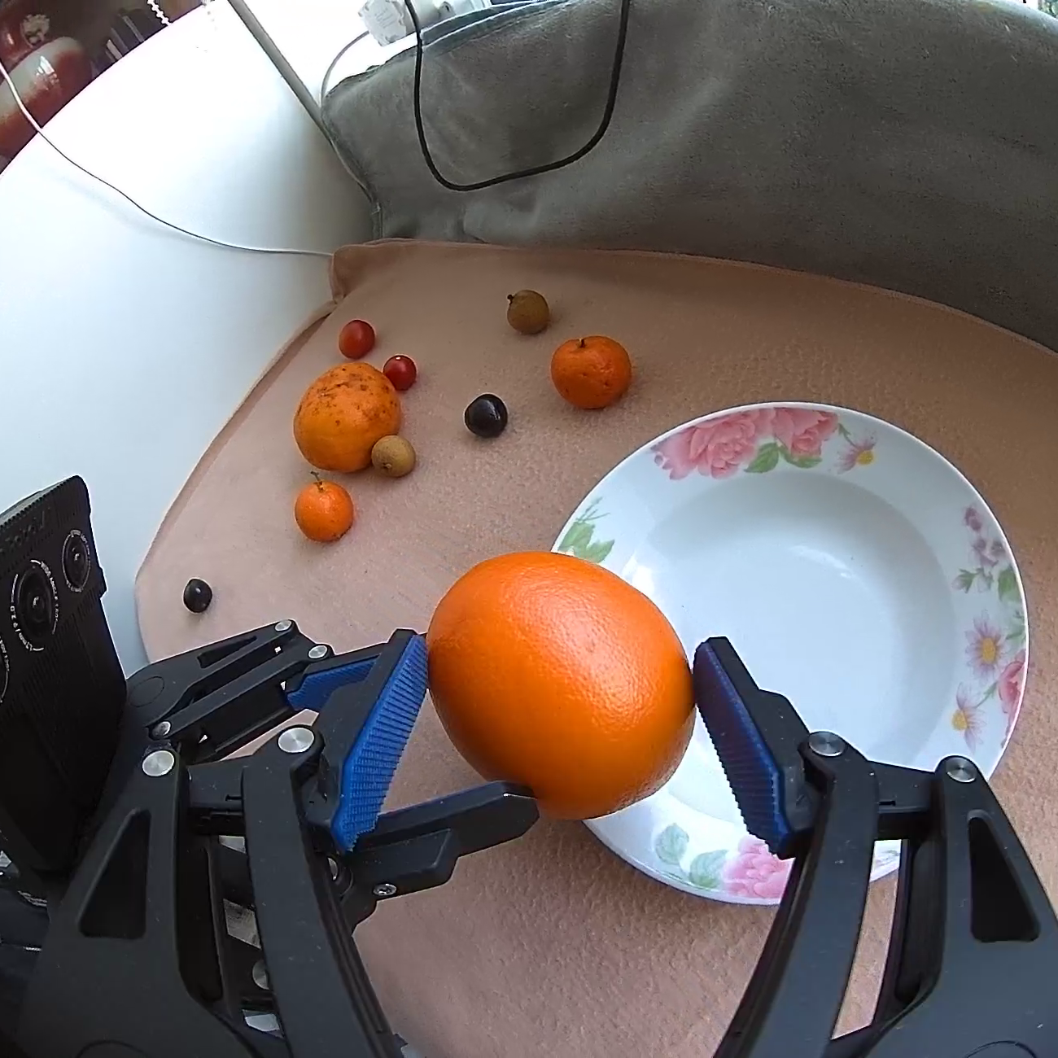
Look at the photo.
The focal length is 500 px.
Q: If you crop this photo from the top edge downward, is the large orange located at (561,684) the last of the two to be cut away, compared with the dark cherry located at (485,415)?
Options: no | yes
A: yes
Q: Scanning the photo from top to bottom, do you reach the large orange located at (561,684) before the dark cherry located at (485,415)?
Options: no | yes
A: no
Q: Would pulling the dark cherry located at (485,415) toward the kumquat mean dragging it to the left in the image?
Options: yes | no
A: yes
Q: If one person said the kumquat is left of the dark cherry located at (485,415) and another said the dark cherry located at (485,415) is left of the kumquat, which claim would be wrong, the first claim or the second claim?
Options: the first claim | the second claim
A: the second claim
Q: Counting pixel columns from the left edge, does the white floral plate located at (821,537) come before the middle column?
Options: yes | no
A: no
